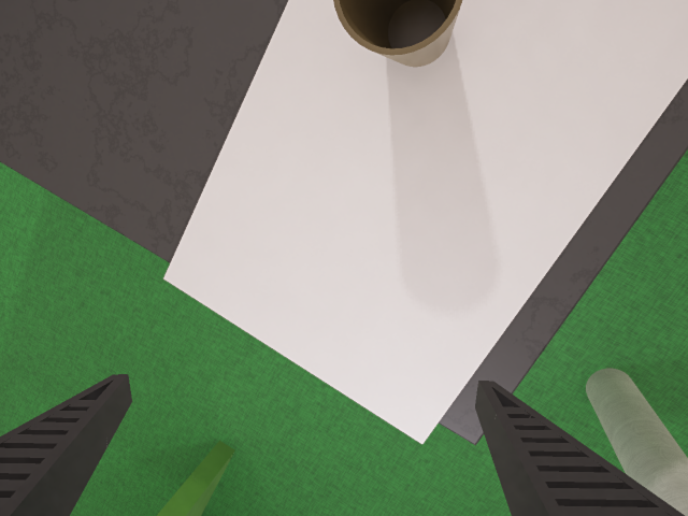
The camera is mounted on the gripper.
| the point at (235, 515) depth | 131.5cm. |
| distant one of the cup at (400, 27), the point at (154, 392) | The point at (154, 392). |
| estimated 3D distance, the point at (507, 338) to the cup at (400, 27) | 23.5cm. |
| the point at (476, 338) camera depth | 38.0cm. |
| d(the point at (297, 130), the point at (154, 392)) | 111.3cm. |
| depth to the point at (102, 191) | 43.0cm. |
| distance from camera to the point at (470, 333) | 38.0cm. |
